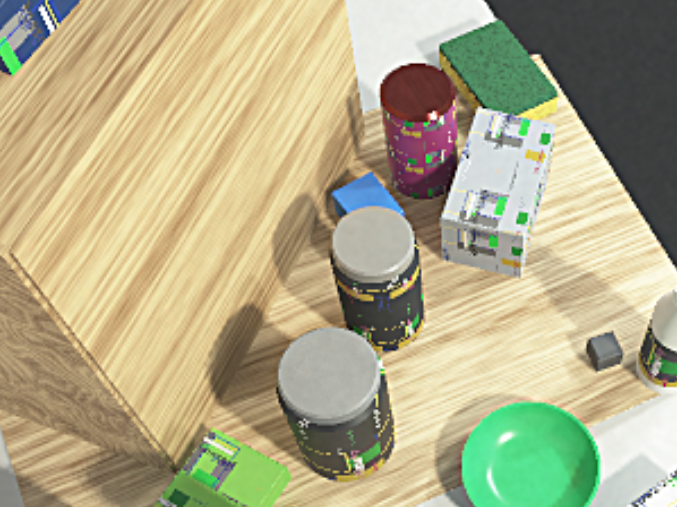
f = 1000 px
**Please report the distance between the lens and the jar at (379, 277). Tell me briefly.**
Approximately 31.0in.

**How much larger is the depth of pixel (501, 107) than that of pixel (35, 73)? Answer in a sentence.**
Depth difference is 13.8in.

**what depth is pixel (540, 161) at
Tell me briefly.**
35.5in from the camera.

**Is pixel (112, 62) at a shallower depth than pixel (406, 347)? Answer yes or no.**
yes

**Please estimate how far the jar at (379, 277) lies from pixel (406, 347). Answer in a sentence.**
That's roughly 5.1in.

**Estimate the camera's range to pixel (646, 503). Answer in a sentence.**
Its depth is about 29.8in.

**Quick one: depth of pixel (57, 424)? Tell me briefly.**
Roughly 34.3in from the viewpoint.

